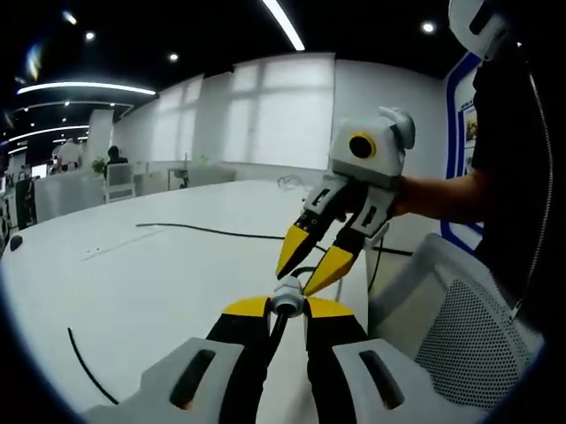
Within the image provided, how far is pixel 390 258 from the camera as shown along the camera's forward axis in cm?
210.4

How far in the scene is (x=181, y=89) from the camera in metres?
2.739

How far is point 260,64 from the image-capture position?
222.1 cm

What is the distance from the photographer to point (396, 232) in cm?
216.1

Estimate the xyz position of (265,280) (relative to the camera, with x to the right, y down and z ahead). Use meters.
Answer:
(-0.038, 0.125, 0.333)

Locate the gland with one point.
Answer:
(287, 301)

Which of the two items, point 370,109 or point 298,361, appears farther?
point 370,109

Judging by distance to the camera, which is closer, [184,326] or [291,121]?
[184,326]

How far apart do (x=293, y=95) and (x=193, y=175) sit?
176.5 cm

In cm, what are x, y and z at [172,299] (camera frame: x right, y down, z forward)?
(-18.2, 13.7, 23.7)

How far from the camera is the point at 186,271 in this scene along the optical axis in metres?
0.317

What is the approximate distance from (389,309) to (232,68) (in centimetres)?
350.8

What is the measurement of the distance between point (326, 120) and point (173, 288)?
8.059 feet

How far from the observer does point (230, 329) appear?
0.071 meters

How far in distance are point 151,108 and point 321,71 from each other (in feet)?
12.942

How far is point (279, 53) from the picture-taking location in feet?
6.712

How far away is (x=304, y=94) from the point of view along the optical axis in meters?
2.174

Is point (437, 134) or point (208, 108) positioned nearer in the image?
point (437, 134)
